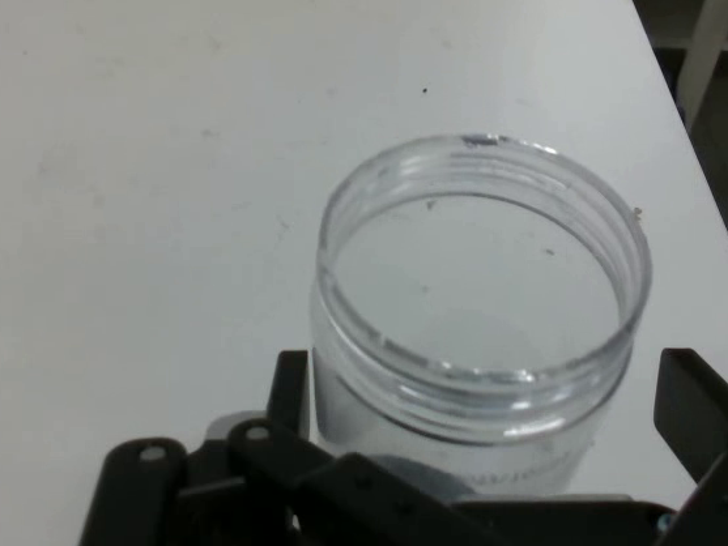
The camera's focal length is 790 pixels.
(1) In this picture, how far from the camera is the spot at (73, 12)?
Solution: 19.7 in
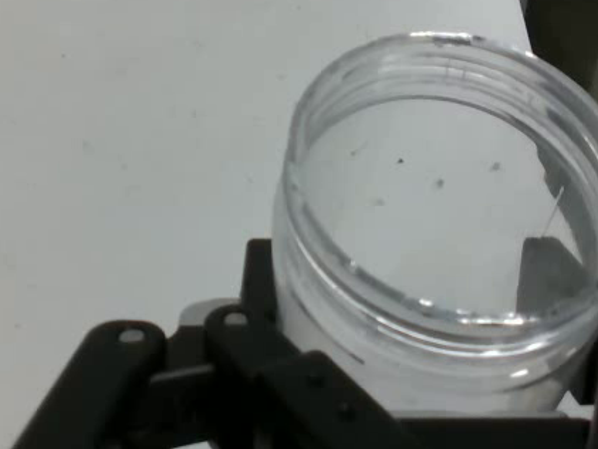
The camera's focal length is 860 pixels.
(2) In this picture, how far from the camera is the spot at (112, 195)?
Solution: 24.0 in
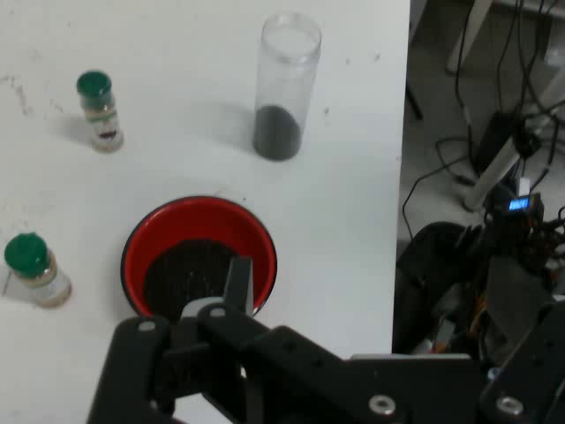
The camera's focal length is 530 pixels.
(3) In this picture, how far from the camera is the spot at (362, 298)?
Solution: 23.7 in
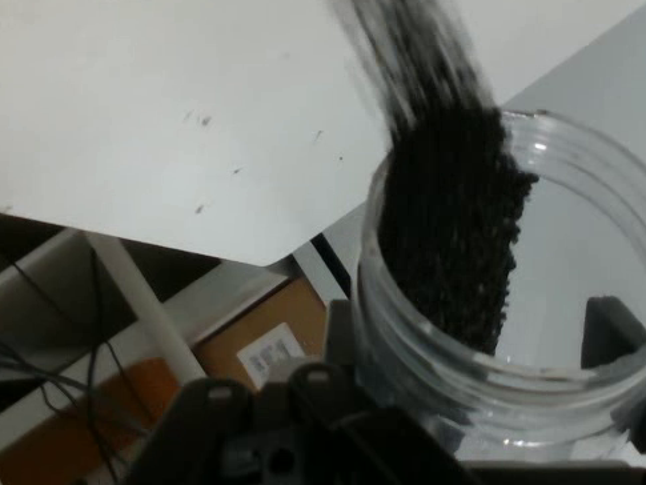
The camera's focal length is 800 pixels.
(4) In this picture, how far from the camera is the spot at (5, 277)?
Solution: 51.3 in
